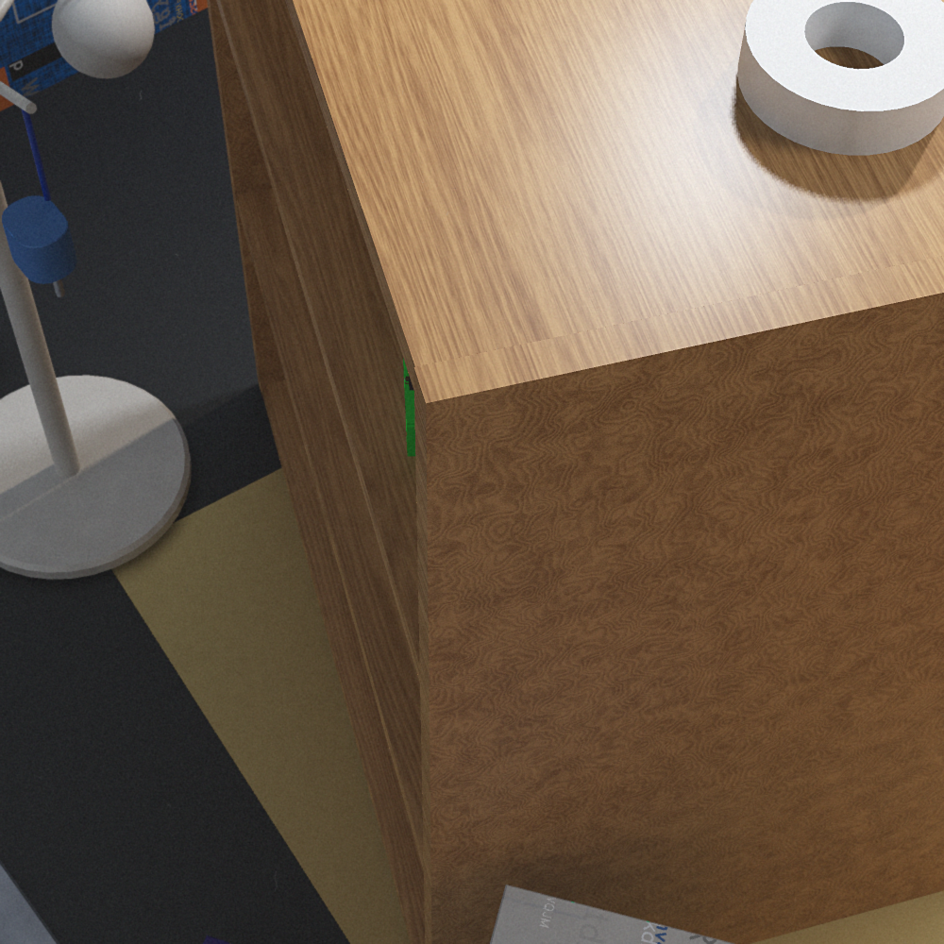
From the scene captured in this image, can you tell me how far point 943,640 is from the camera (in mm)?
743

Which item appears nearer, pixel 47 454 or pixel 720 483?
pixel 720 483

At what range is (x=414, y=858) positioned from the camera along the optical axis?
1009 mm

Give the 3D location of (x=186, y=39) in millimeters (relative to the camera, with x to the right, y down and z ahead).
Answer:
(-224, -340, 1416)

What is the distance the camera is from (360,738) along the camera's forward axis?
105.1cm

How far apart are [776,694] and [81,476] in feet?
1.858

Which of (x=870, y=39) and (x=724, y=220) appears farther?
(x=870, y=39)

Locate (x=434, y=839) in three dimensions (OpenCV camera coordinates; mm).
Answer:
(-16, 156, 763)

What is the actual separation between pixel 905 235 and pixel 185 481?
2.247 feet

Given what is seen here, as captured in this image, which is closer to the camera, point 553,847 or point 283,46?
point 553,847

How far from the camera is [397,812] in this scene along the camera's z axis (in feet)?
3.361

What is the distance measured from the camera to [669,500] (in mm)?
593

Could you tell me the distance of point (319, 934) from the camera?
3.276 ft

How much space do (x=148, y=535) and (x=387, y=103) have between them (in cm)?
59.6

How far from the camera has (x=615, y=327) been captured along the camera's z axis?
1.741 feet

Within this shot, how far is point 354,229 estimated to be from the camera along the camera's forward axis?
79.5 centimetres

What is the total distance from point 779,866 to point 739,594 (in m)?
0.297

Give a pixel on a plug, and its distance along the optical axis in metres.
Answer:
[40,241], 0.844 metres
